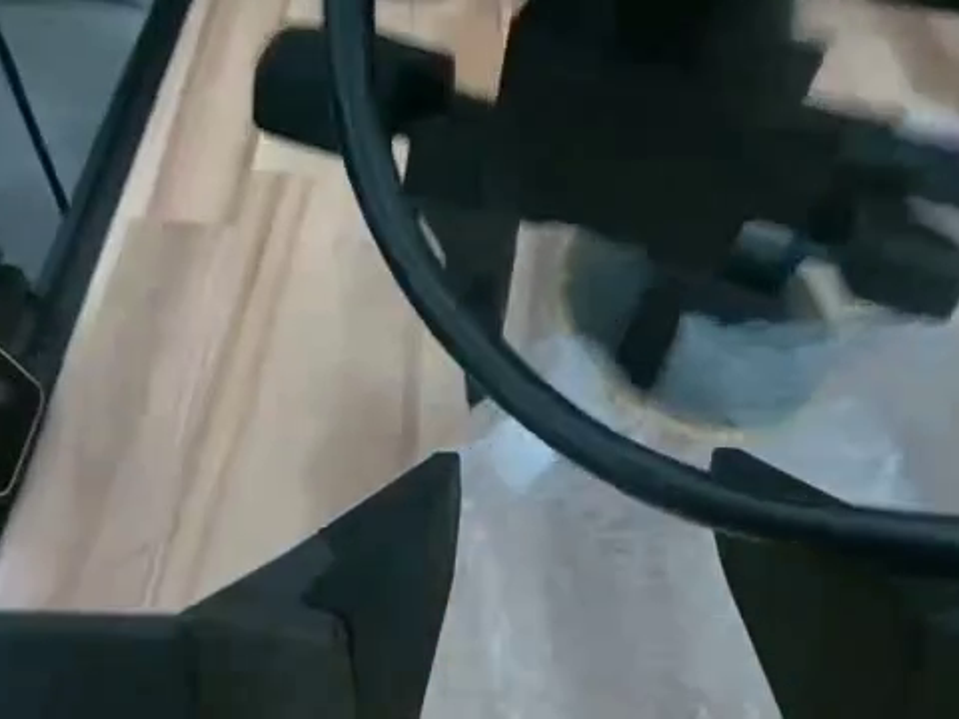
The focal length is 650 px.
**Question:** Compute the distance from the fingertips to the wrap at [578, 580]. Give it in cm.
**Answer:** 15.8 cm away.

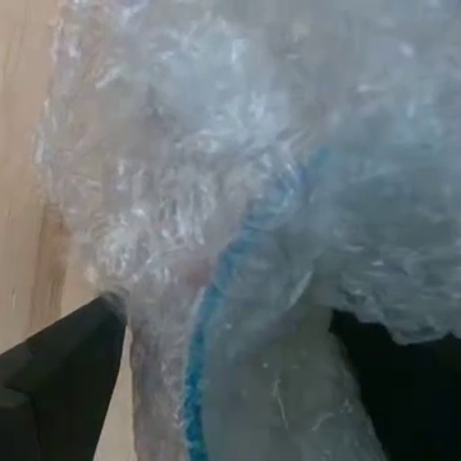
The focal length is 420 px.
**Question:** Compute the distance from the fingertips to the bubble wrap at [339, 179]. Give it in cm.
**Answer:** 4.2 cm away.

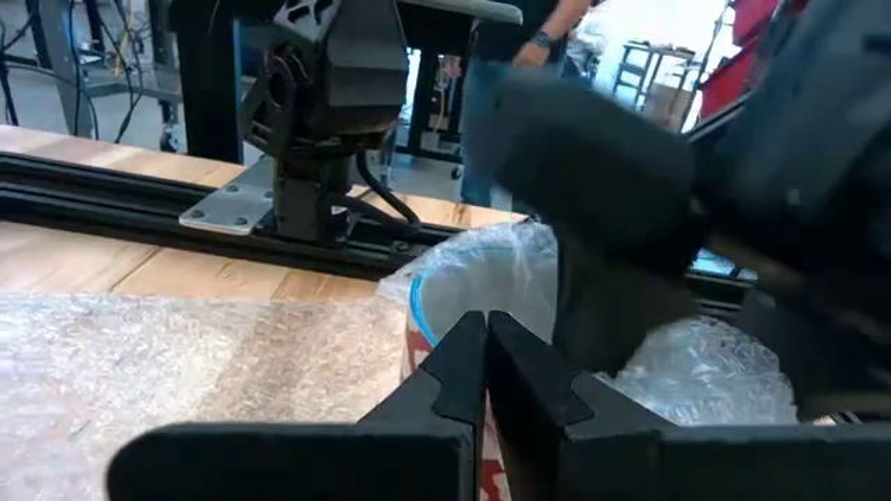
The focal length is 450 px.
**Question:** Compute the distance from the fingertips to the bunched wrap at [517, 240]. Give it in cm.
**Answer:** 5.7 cm away.

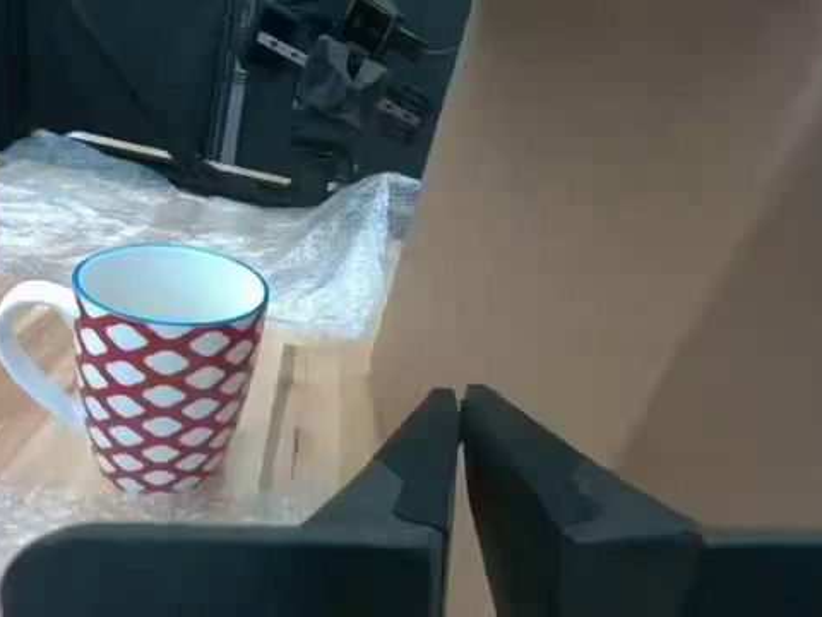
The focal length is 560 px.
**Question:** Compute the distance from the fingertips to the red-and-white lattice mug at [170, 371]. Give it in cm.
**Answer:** 16.0 cm away.

